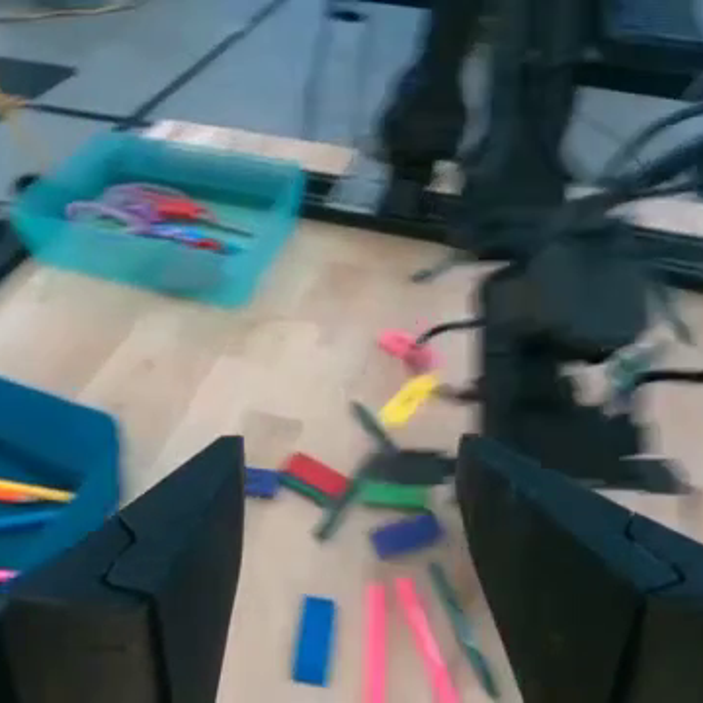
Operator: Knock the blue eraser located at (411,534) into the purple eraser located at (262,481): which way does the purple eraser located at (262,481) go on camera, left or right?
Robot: left
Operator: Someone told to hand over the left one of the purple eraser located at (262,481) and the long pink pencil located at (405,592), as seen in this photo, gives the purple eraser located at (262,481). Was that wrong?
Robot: no
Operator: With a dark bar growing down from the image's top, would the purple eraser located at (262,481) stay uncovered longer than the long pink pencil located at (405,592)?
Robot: no
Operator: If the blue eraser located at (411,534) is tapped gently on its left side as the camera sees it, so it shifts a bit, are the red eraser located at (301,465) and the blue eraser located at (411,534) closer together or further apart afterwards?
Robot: further apart
